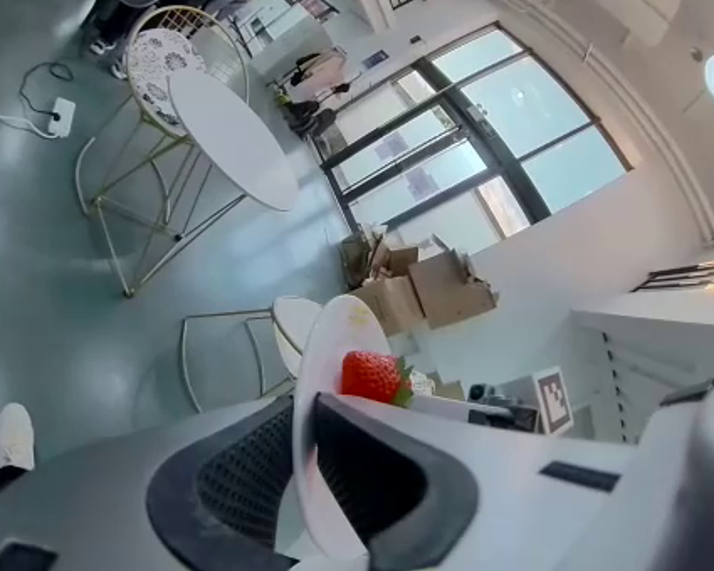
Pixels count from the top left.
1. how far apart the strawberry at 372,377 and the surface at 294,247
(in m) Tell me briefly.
Somewhere around 2.18 metres.
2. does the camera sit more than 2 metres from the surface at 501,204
yes
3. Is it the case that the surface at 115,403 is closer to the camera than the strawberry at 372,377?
no
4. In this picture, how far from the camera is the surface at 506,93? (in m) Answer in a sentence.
The depth is 3.42 metres.
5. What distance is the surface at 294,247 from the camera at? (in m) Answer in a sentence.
I'd estimate 2.21 metres.
